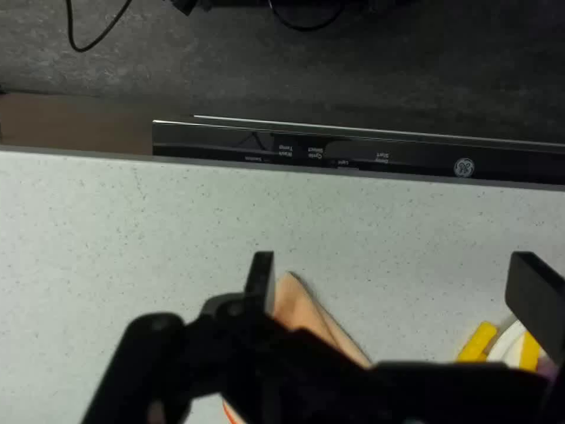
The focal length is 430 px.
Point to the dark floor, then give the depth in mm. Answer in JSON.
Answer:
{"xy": [303, 70], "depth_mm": 1174}

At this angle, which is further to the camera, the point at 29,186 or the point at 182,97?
the point at 182,97

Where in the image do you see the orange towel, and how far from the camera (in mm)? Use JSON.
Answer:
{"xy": [303, 312], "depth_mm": 406}

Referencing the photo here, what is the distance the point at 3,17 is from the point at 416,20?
3.611 ft

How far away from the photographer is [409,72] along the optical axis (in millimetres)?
1159

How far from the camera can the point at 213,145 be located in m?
0.444

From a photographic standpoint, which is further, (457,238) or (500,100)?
(500,100)

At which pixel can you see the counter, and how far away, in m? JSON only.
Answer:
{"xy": [78, 259], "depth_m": 0.413}

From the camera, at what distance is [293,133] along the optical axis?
1.427 ft

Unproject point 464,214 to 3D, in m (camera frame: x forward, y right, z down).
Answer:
(0.386, 0.166, 0.002)

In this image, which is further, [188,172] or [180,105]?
[180,105]

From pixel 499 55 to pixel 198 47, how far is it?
81.2cm

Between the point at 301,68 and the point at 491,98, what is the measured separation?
1.749 feet

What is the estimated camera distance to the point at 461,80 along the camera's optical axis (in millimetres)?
1159

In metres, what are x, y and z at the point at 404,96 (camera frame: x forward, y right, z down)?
(1.178, 0.338, -0.318)

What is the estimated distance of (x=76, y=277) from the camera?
16.46 inches

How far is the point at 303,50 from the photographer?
1159 millimetres

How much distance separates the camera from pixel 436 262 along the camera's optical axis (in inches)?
15.83

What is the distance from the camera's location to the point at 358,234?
0.396 meters

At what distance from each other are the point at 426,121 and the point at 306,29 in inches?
16.25
